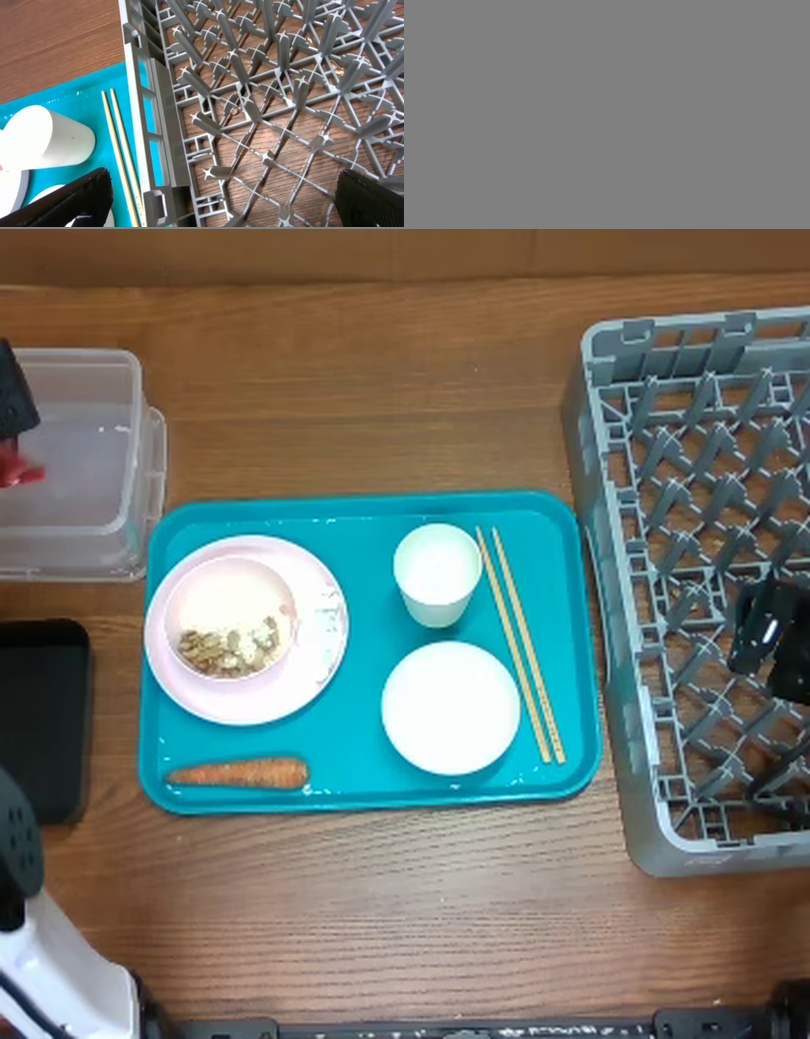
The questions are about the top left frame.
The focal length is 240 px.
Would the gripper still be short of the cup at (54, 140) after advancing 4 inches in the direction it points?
yes

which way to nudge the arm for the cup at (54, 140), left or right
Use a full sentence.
The side of the gripper that the cup at (54, 140) is on is the left.

